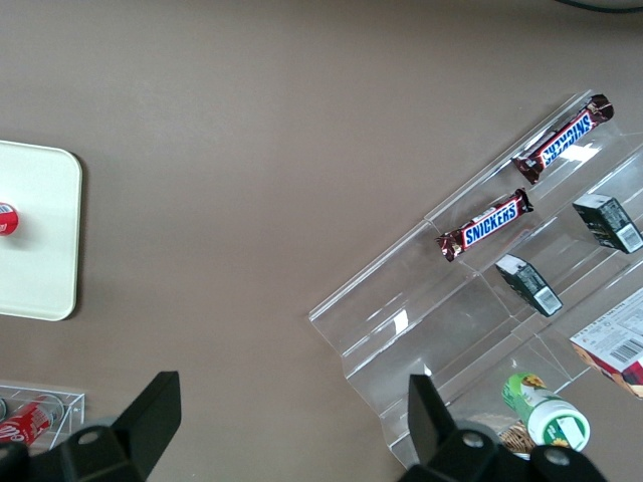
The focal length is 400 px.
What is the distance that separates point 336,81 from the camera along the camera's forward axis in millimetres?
563

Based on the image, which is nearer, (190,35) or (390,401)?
(190,35)

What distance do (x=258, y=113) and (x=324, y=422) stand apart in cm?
48.3

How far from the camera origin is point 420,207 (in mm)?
590

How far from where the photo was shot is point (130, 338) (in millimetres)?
617

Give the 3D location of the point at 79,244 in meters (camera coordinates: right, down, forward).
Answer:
(-0.369, 0.010, 0.598)

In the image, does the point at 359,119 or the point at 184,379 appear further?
the point at 184,379

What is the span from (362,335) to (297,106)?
0.351 meters

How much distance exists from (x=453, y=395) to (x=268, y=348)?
0.966ft

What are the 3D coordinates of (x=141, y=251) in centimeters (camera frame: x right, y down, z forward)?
(-27.9, 2.0, 59.9)

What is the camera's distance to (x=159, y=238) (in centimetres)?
59.6

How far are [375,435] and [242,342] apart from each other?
259mm

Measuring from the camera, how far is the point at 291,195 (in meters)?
0.587

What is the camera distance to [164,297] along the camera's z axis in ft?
1.994

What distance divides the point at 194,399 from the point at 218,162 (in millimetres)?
374

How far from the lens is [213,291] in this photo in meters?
0.606

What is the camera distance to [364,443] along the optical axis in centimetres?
64.0

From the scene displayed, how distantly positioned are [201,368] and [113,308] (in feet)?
0.531

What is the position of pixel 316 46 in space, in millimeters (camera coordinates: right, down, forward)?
(-15, -266, 556)

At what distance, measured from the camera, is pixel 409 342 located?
0.611 m

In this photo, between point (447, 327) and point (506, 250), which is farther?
point (447, 327)
